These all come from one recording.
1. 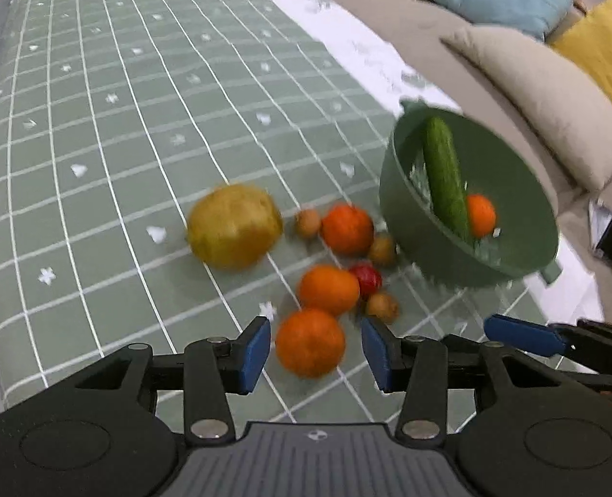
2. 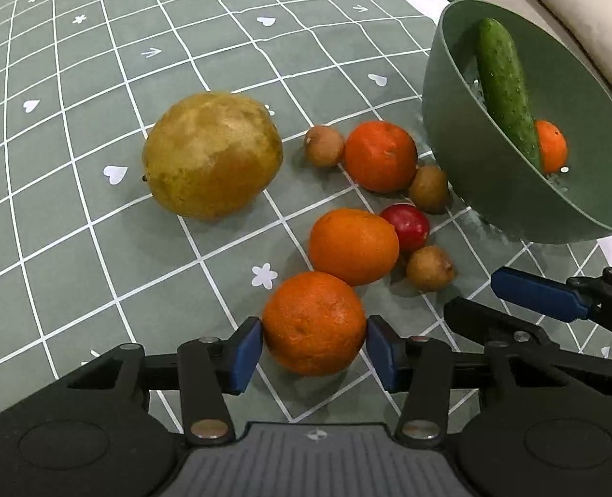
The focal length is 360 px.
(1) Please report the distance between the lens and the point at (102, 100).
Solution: 20.1 cm.
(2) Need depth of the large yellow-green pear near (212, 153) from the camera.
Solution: Close to 14.1 cm.
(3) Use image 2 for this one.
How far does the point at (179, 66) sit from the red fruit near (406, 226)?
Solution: Somewhere around 18.9 cm.
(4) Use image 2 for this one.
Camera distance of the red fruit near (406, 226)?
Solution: I'd estimate 18.4 cm.
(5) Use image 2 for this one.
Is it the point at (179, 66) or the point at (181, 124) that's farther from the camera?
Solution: The point at (179, 66) is farther.
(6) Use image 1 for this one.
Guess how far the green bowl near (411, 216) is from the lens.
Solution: Roughly 26.4 cm from the viewpoint.
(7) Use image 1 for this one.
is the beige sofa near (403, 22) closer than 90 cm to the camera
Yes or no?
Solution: Yes
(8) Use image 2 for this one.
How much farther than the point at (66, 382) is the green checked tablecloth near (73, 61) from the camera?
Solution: 14.0 cm behind.
